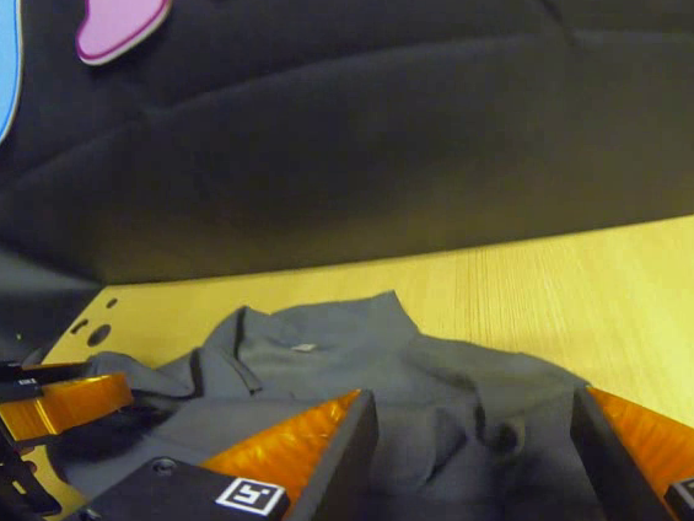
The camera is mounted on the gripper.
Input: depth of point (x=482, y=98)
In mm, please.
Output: about 245 mm
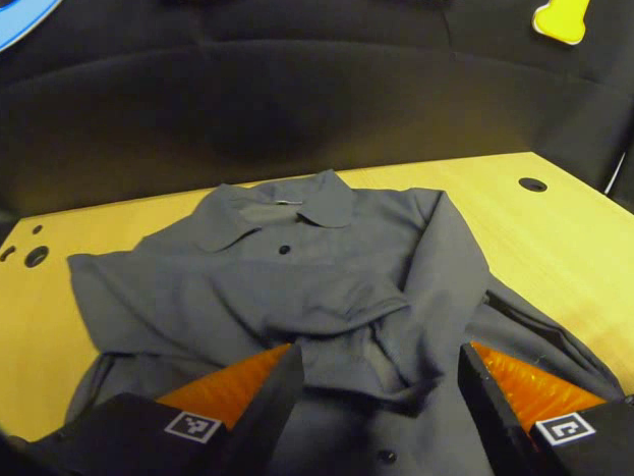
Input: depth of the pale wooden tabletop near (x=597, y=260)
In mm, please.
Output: about 305 mm
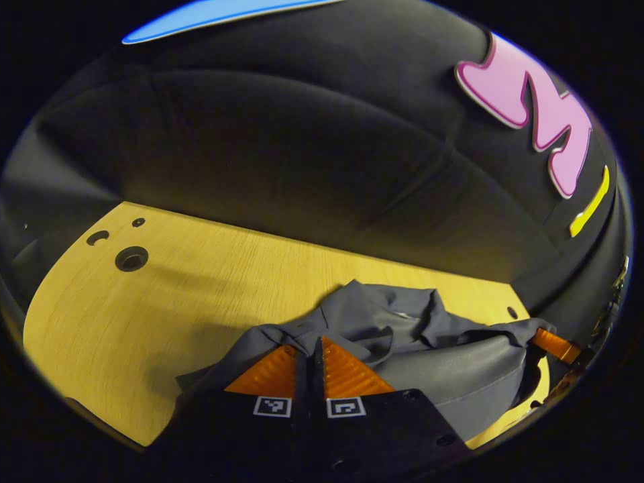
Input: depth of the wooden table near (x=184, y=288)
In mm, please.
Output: about 224 mm
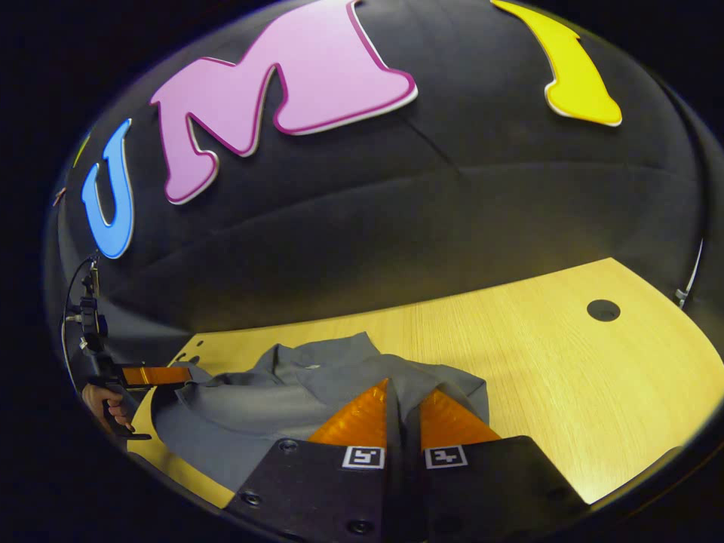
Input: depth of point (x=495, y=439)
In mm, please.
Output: about 63 mm
